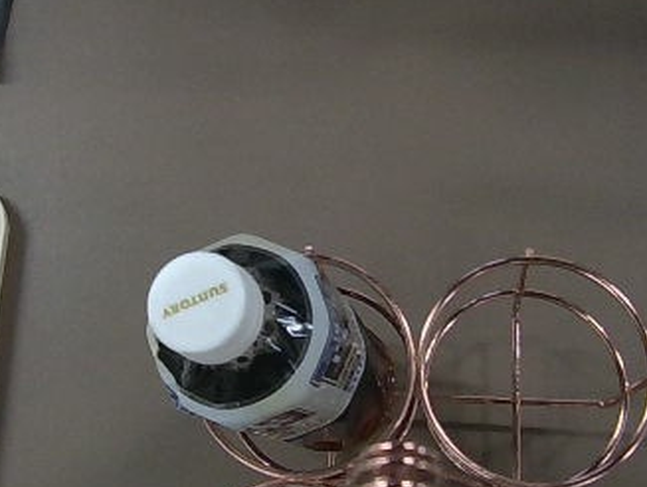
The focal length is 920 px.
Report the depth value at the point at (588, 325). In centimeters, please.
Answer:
48.1 cm
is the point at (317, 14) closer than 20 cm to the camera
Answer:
no
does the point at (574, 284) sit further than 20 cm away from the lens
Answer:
yes
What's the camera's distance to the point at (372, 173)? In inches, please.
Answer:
20.3 in
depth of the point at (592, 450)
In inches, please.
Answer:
18.2 in
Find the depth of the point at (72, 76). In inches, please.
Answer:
21.8 in
